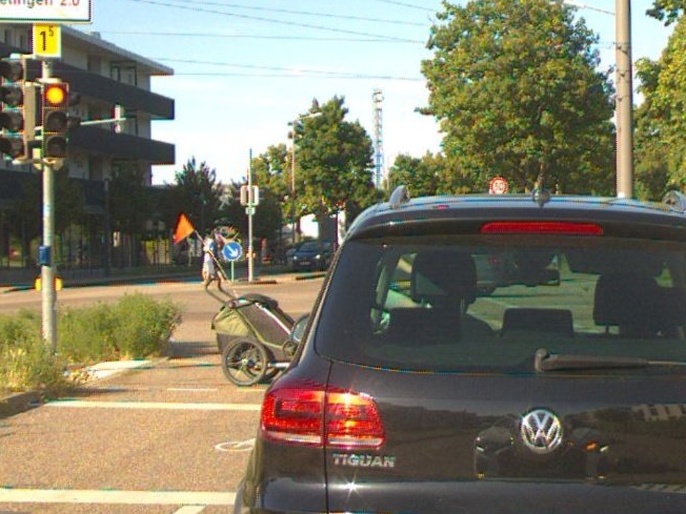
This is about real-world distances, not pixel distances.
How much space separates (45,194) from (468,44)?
20493mm

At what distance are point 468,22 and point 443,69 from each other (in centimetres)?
291

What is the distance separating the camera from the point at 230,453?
1245 centimetres

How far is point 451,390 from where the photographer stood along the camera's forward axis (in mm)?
4612

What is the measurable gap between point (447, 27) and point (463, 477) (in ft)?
210

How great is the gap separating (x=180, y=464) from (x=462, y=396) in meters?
7.53

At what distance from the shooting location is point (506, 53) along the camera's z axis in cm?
6705

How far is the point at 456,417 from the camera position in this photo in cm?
467

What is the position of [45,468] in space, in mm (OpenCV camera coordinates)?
(-1942, 1334, 11641)

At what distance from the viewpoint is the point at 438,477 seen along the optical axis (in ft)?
15.6

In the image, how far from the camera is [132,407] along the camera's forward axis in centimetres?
1578

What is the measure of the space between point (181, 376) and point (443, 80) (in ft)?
170

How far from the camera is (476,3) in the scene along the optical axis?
69.1m

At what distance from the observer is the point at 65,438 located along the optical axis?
13430 mm

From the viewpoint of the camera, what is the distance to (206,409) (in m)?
15.8

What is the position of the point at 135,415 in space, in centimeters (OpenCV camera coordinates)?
(-178, 132, 1522)

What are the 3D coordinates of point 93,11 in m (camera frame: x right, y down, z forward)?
(-2.82, -2.68, 19.91)
